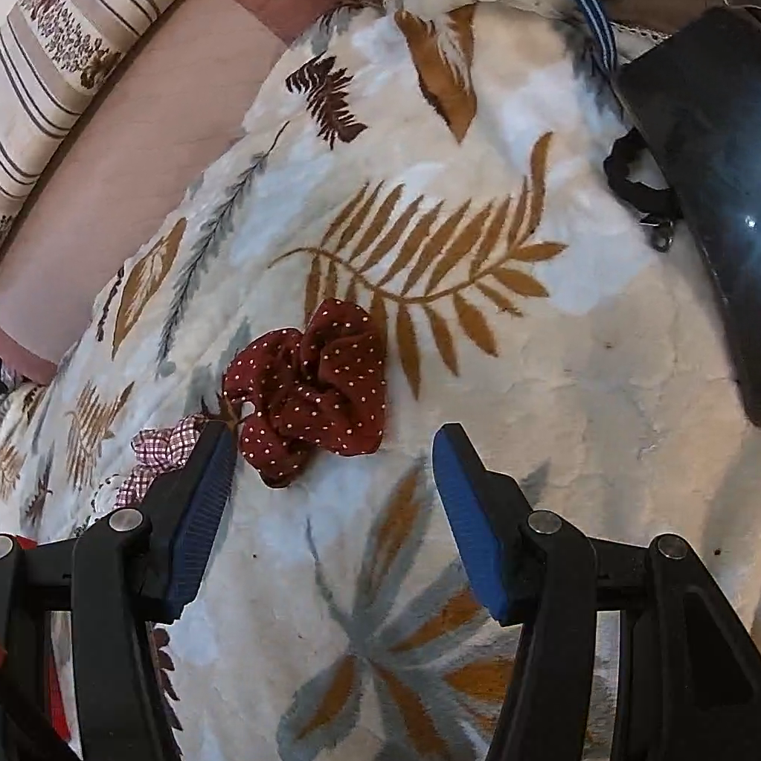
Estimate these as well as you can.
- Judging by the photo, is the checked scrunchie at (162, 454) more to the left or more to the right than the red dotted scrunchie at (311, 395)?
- Left
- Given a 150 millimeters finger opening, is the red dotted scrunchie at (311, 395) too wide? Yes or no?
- No
